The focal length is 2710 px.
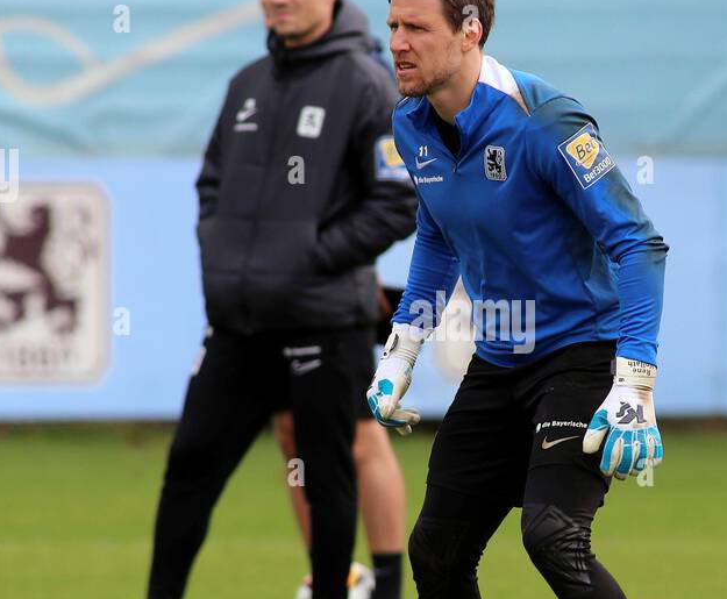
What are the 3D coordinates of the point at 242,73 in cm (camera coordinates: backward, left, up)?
(-984, 44, 81)

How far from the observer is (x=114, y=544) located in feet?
44.4

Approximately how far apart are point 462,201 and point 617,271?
0.44 metres

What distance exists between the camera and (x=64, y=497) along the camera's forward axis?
53.1 feet

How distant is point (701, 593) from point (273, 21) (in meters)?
3.32

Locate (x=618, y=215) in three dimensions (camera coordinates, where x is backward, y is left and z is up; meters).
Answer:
(-6.27, -0.59, 0.19)

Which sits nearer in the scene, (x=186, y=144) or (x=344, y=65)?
(x=344, y=65)

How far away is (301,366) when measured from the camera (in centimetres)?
956

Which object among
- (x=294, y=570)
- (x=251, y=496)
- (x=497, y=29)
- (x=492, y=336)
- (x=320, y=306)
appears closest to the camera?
(x=492, y=336)

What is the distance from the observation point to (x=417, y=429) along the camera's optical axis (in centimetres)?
2009

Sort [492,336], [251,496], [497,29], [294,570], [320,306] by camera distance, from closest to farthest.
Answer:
[492,336] → [320,306] → [294,570] → [251,496] → [497,29]

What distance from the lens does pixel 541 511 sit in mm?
6325

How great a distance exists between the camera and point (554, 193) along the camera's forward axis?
6.45m

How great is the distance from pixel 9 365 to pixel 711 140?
210 inches

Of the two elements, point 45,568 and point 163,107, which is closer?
point 45,568

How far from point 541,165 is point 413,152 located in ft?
1.18

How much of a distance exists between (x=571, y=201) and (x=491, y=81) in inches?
14.1

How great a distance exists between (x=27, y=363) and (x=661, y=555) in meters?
7.41

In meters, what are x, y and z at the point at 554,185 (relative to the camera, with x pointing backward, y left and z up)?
(-6.39, -0.45, 0.27)

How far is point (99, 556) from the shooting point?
1298 centimetres

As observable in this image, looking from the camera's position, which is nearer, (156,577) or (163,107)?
(156,577)

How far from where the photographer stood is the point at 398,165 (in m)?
9.59

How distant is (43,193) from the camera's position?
19.3 meters
